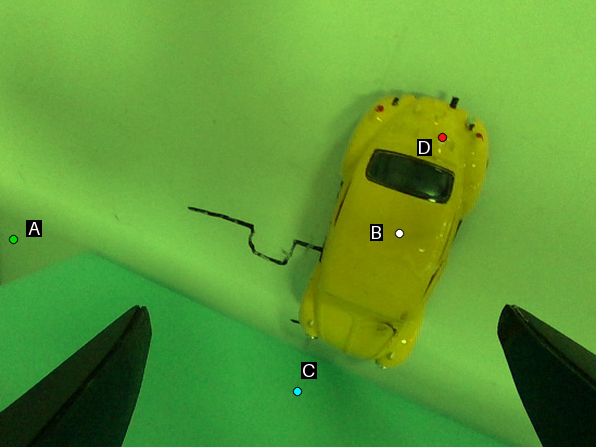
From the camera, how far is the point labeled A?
approximately 248 mm
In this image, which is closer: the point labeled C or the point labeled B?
the point labeled B
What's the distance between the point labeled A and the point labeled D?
approximately 244 mm
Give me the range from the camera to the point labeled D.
approximately 134 mm
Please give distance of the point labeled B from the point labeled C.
approximately 91 mm
